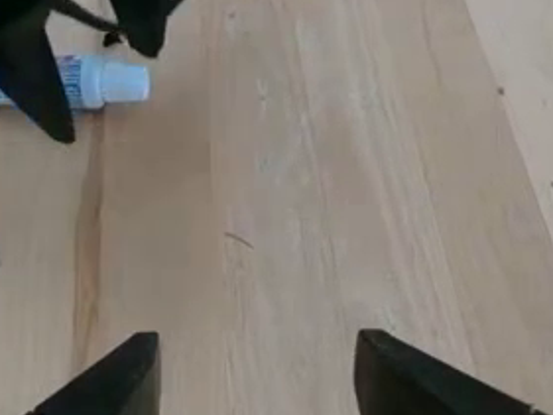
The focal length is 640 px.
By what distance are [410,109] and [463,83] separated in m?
0.034

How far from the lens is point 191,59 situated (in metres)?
0.309

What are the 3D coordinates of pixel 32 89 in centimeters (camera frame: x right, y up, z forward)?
(-8.5, 4.1, 21.6)

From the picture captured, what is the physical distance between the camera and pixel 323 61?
0.320 m

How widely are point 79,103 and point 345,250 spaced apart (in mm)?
129

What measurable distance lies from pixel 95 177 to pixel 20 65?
0.069 metres

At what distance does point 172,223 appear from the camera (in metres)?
0.258

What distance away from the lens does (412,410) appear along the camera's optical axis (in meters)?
0.084

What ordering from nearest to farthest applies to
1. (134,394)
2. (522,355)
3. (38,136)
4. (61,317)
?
(134,394), (61,317), (522,355), (38,136)

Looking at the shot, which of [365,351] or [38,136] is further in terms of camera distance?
[38,136]

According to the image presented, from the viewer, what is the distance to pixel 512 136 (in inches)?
12.19

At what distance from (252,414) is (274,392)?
0.037 ft

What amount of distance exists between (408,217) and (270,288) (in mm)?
69

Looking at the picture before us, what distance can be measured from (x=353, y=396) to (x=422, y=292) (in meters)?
0.053

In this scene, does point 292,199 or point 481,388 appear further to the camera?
point 292,199

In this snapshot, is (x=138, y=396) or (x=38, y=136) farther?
(x=38, y=136)

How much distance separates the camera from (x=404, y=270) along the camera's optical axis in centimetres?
26.2

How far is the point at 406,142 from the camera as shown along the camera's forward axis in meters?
0.299

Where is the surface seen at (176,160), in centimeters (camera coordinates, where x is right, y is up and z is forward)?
(-4.4, 2.0, 27.5)

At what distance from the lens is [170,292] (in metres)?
0.241

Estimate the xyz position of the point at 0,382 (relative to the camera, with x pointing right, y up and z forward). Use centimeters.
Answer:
(-9.7, -6.2, 21.2)

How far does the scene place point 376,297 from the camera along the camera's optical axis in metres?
0.254

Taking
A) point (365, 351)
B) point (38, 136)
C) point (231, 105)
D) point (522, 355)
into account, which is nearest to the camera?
point (365, 351)
